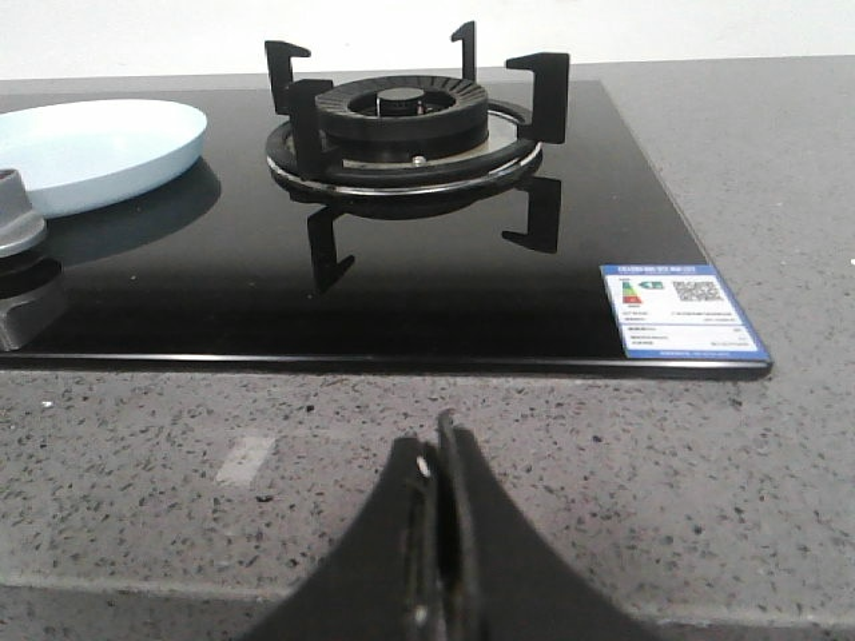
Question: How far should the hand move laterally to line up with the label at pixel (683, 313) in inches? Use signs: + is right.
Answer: +3.6

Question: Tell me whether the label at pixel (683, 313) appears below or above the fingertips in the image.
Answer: above

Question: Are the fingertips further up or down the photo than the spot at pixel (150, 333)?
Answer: down

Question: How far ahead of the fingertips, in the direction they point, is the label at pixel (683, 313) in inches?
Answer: 5.2

